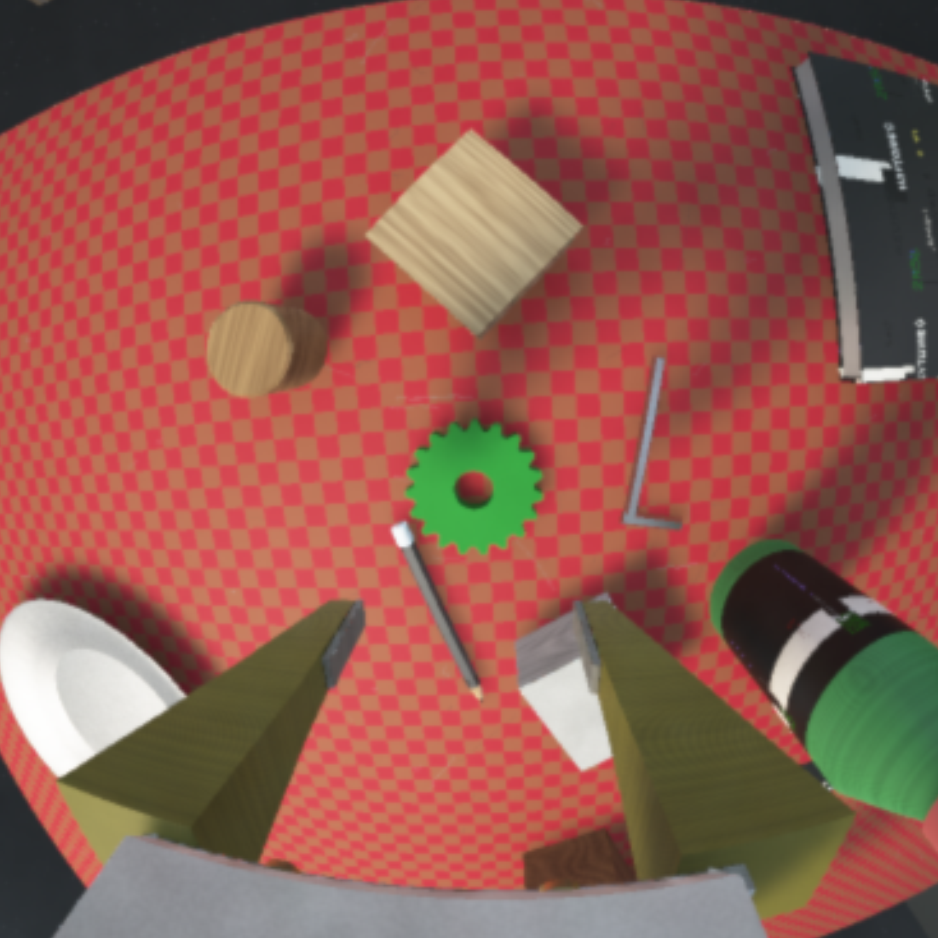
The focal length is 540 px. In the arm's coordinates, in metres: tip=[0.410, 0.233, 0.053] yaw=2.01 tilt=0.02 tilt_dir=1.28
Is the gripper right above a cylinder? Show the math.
Cylinder: pixel (264, 348)
Where the gripper would land: (474, 544)
Offset right in the picture ≈ -0.069 m
Offset up in the picture ≈ 0.081 m
Picture right, in the arm's axes = (cos(yaw), sin(yaw)) = (cos(2.01), sin(2.01)) = (-0.425, 0.905)
Picture up, in the arm's axes = (-sin(yaw), cos(yaw)) = (-0.905, -0.425)
Move = offset right * picture right + offset up * picture up = -0.069 * (-0.425, 0.905) + 0.081 * (-0.905, -0.425) = (-0.044, -0.097) m
New position = tip + move = (0.410, 0.233) + (-0.044, -0.097) = (0.366, 0.136) m
Length of the move = sqrt((-0.044)^2 + (-0.097)^2) = 0.107 m
Lined up (within 0.02 m)? 0.107 >= 0.02, so no
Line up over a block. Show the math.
Block: pixel (563, 691)
Where the gripper would land: (474, 544)
Offset right in the picture ≈ 0.035 m
Offset up in the picture ≈ -0.053 m
Picture right, in the arm's axes = (cos(yaw), sin(yaw)) = (cos(2.01), sin(2.01)) = (-0.425, 0.905)
Picture up, in the arm's axes = (-sin(yaw), cos(yaw)) = (-0.905, -0.425)
Move = offset right * picture right + offset up * picture up = 0.035 * (-0.425, 0.905) + (-0.053) * (-0.905, -0.425) = (0.033, 0.054) m
New position = tip + move = (0.410, 0.233) + (0.033, 0.054) = (0.443, 0.287) m
Length of the move = sqrt(0.033^2 + 0.054^2) = 0.063 m
Lined up already (within 0.02 m)? 0.063 >= 0.02, so no
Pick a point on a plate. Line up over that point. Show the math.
Plate: pixel (75, 681)
Where the gripper would land: (474, 544)
Offset right in the picture ≈ -0.249 m
Offset up in the picture ≈ -0.103 m
Picture right, in the arm's axes = (cos(yaw), sin(yaw)) = (cos(2.01), sin(2.01)) = (-0.425, 0.905)
Picture up, in the arm's axes = (-sin(yaw), cos(yaw)) = (-0.905, -0.425)
Move = offset right * picture right + offset up * picture up = -0.249 * (-0.425, 0.905) + (-0.103) * (-0.905, -0.425) = (0.199, -0.182) m
New position = tip + move = (0.410, 0.233) + (0.199, -0.182) = (0.609, 0.051) m
Length of the move = sqrt(0.199^2 + (-0.182)^2) = 0.270 m
Lined up already (within 0.02 m)? 0.270 >= 0.02, so no
